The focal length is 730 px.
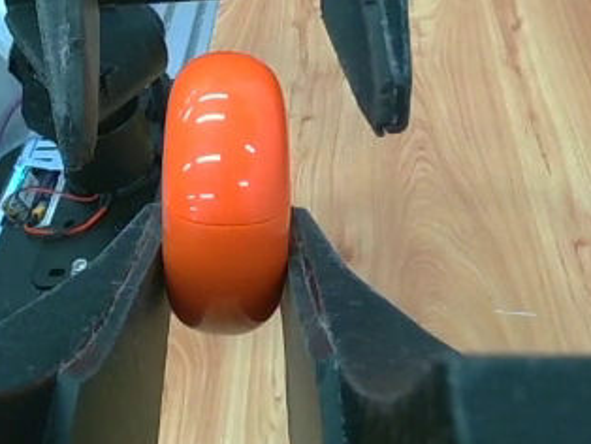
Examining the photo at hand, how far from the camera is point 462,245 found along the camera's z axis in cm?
45.9

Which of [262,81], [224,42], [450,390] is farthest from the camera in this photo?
[224,42]

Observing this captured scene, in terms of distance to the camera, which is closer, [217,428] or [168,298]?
[168,298]

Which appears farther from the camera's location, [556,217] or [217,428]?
[556,217]

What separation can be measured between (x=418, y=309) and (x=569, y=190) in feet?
0.441

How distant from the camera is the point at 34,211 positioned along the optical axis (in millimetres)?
504

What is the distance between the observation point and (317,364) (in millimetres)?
78

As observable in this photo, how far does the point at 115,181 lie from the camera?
0.484 meters

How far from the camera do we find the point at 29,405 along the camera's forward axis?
5.4cm

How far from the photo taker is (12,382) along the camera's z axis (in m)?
0.067

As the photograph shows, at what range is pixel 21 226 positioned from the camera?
0.495 metres

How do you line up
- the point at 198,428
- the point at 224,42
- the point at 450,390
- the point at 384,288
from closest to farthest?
the point at 450,390 → the point at 198,428 → the point at 384,288 → the point at 224,42

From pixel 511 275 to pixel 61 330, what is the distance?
0.388 metres

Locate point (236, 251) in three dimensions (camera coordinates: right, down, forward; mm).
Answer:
(-9, 4, 110)

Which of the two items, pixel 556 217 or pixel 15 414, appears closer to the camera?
pixel 15 414

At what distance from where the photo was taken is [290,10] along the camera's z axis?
0.641m

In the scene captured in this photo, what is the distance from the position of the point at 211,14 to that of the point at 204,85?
0.565 m

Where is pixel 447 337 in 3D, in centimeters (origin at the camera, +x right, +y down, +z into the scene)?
(8.3, 6.3, 42.0)

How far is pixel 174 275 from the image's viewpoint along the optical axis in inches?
4.58

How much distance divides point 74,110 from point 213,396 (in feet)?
1.015

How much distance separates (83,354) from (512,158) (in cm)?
45.9

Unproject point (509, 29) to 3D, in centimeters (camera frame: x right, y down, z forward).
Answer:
(17.5, -15.8, 59.4)

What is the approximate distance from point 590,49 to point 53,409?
58.4cm
